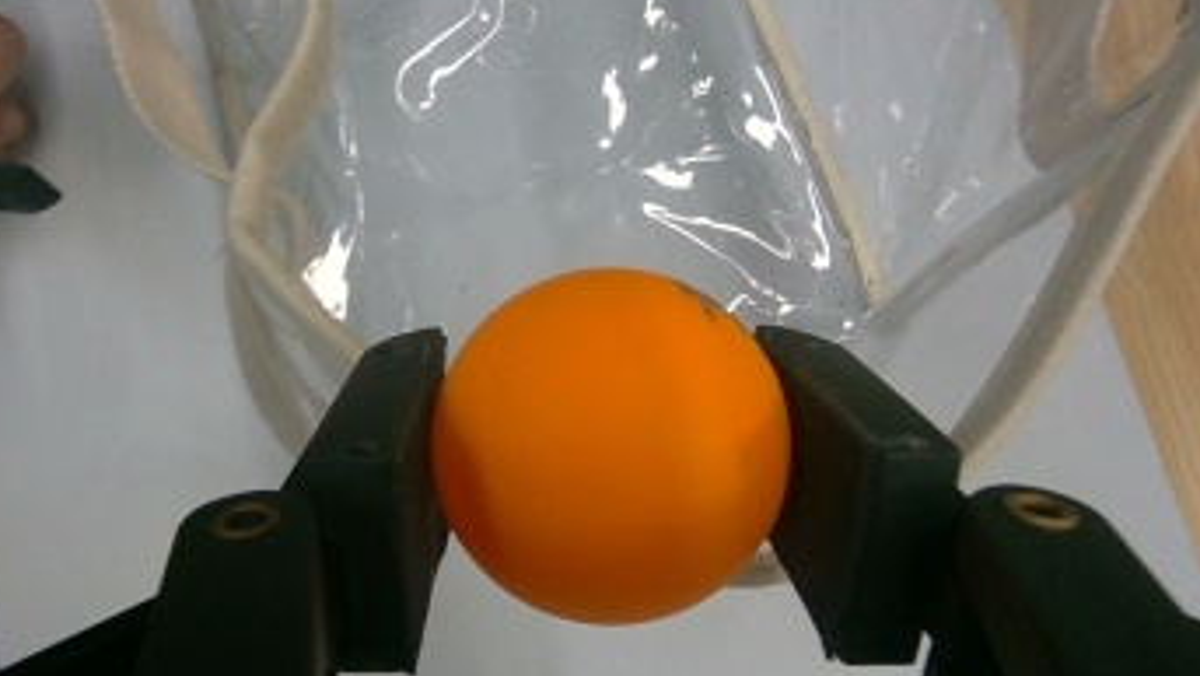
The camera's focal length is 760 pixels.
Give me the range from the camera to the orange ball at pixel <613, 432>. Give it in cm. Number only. 8.4
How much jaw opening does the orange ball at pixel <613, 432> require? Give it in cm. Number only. 4.2
